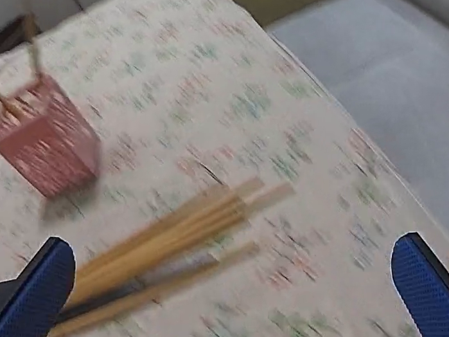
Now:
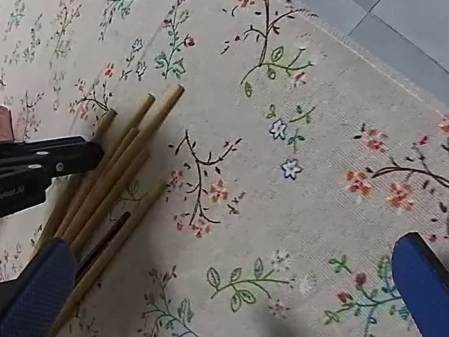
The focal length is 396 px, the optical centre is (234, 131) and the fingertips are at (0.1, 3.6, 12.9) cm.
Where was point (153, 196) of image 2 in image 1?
[240, 251]
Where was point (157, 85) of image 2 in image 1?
[268, 177]
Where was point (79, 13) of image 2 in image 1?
[205, 96]
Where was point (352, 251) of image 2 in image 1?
[389, 319]
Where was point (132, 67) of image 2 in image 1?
[248, 156]
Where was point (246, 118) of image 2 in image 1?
[337, 221]
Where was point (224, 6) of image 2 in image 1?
[339, 144]
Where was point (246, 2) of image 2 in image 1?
[355, 148]
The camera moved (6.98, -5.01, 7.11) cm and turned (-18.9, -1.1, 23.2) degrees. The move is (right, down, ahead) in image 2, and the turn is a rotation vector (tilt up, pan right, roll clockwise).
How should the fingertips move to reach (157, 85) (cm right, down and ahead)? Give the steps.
Match in image 1: (268, 177)
Lens distortion: small
Corrected for the turn = (268, 177) rotated by (18.9, 1.1, -23.2) degrees = (265, 29)
Disparity in x = 265 - 157 = 108 px
Pixels from centre = 265 - 234 = 31 px
Depth = (focal length * move right - pixels from centre * move ahead) / disparity = (396 * 6.98 - 31 * 7.11) / 108 = (2764.08 - 220.41) / 108 = 2543.67 / 108 = 23.6 cm
Right of the camera = (x - centre x) * depth / focal length = (157 - 234) * 23.6 / 396 = -4.6 cm
Down from the camera = (y - centre y) * depth / focal length = (85 - 131) * 23.6 / 396 = -2.7 cm
Offset = (right, down, depth) - fingertips = (-4.6, -2.7, 23.6) - (0.1, 3.6, 12.9) = (-4.7, -6.3, 10.7) cm
If I closed now, would that point be between the fingertips? no
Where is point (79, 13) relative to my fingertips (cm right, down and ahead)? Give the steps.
Match in image 1: (205, 96)
Lens distortion: too large to triangulate
Estimated depth ≈ 30.5 cm
Right of the camera ≈ -13.0 cm
Down from the camera ≈ -9.8 cm
Offset = (right, down, depth) - fingertips = (-13.0, -9.8, 30.5) - (0.1, 3.6, 12.9) = (-13.1, -13.4, 17.6) cm
If I closed now, would that point be between the fingertips? no
